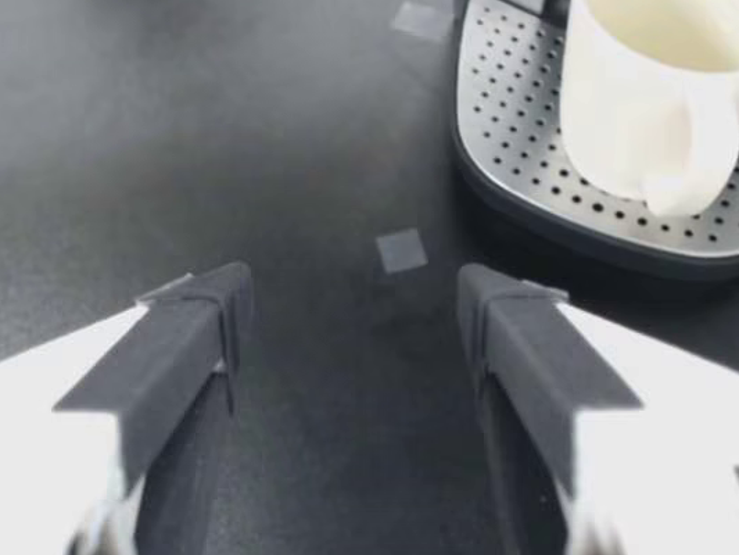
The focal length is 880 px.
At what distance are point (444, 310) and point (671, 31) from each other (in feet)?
0.475

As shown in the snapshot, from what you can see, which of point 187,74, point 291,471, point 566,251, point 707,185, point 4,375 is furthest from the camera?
point 187,74

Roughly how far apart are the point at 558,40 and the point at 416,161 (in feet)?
0.274

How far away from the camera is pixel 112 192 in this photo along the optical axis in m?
0.413

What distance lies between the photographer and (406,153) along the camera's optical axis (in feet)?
1.372

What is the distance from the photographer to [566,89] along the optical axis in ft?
1.134

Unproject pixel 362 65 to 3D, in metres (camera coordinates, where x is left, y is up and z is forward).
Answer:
(0.004, 0.106, 0.445)

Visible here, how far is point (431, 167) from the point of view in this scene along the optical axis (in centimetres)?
41.4

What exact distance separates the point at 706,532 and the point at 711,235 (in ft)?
1.051

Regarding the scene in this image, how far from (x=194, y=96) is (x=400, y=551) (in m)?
0.243

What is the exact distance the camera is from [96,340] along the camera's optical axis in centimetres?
9.0

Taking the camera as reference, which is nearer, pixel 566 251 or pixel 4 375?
pixel 4 375

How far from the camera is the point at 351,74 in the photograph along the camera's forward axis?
443 millimetres

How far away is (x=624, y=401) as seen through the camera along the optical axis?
7.2 centimetres

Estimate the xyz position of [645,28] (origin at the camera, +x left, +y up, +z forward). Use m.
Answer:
(-0.111, 0.100, 0.359)

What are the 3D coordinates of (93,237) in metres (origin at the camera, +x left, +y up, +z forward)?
(0.126, 0.018, 0.401)

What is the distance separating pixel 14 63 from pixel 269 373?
0.227 metres

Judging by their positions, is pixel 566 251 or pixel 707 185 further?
pixel 566 251

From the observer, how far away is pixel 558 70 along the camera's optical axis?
1.297 ft

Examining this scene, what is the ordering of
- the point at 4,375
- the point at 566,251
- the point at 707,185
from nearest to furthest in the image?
the point at 4,375 → the point at 707,185 → the point at 566,251

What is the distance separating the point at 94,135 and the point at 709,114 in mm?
283

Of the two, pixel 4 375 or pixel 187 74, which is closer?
pixel 4 375

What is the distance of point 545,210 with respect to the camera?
363mm
